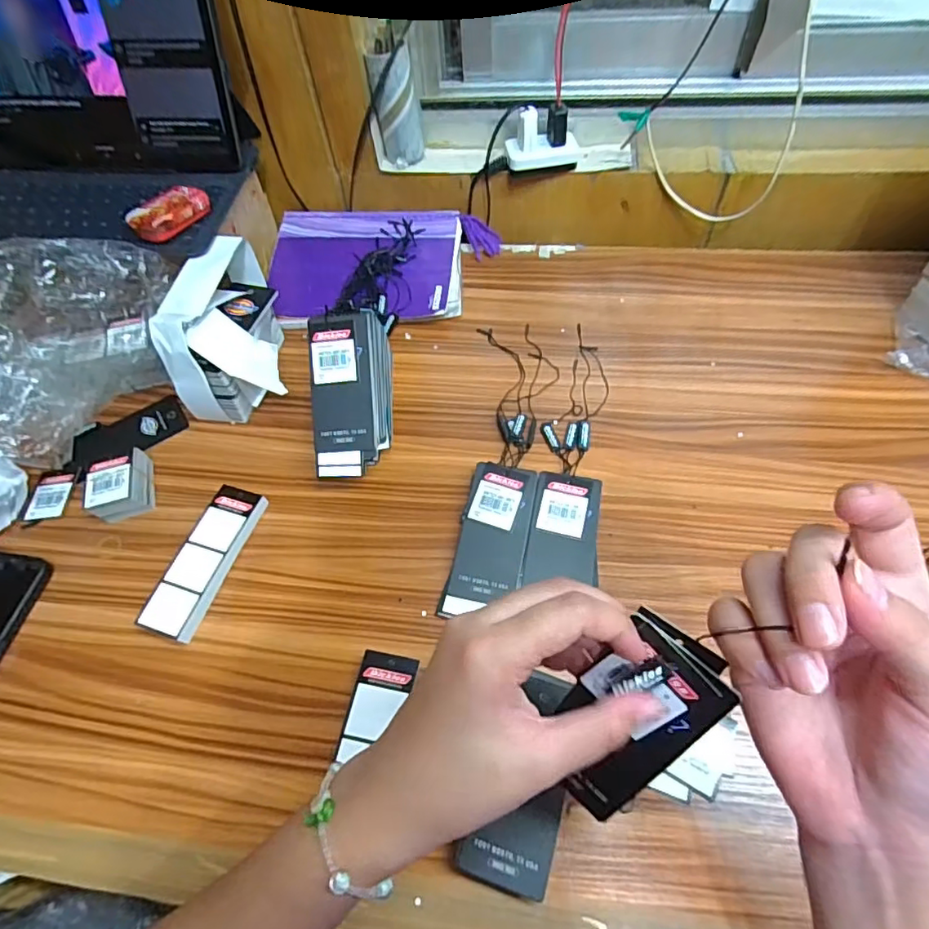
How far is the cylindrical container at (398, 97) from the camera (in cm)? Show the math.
Edges: (385, 52), (407, 167)
Physical span ~ 11.7 cm
Span in pixels = sqrt((407 - 385)**2 + (167 - 52)**2) = 117 px
Focal length ~ 550 px
Depth = focal length * physical span / span in pixels = 550 * 11.7 / 117 = 55.0 cm
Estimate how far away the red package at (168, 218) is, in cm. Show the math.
Edges: (134, 233), (207, 194)
Physical span ~ 7.3 cm
Span in pixels = sqrt((207 - 134)**2 + (233 - 194)**2) = 83 px
Depth = focal length * physical span / span in pixels = 550 * 7.3 / 83 = 48.4 cm
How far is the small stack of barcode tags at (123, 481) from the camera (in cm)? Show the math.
Edges: (118, 456), (118, 522)
Physical span ~ 5.5 cm
Span in pixels = 522 - 456 = 66 px
Depth = focal length * physical span / span in pixels = 550 * 5.5 / 66 = 45.8 cm
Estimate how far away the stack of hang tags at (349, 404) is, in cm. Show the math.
Edges: (348, 313), (356, 477)
Physical span ~ 13.8 cm
Span in pixels = sqrt((356 - 348)**2 + (477 - 313)**2) = 164 px
Depth = focal length * physical span / span in pixels = 550 * 13.8 / 164 = 46.3 cm
